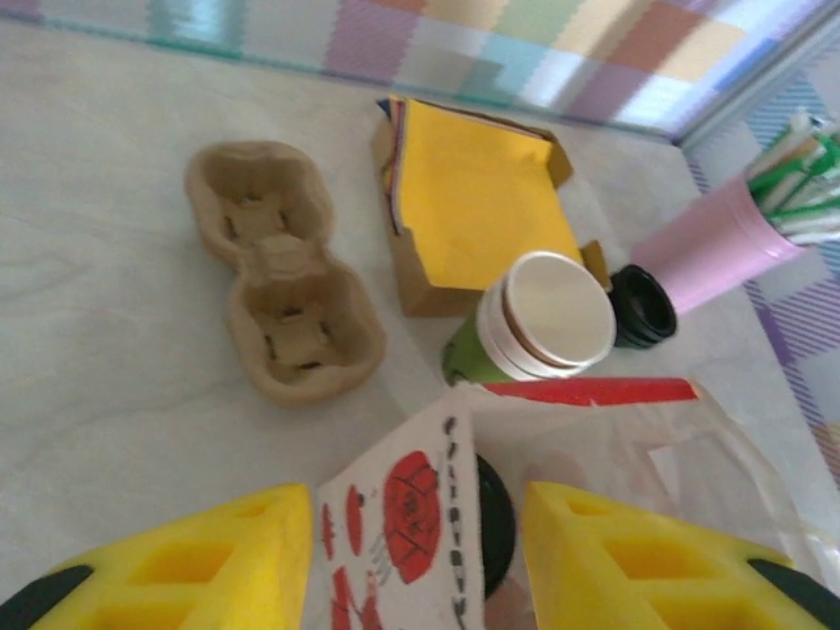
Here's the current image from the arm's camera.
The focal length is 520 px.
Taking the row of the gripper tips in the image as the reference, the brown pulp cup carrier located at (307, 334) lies above it.
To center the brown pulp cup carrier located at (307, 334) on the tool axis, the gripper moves 8.3 cm left and 12.0 cm down.
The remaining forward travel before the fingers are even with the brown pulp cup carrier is 29.6 cm.
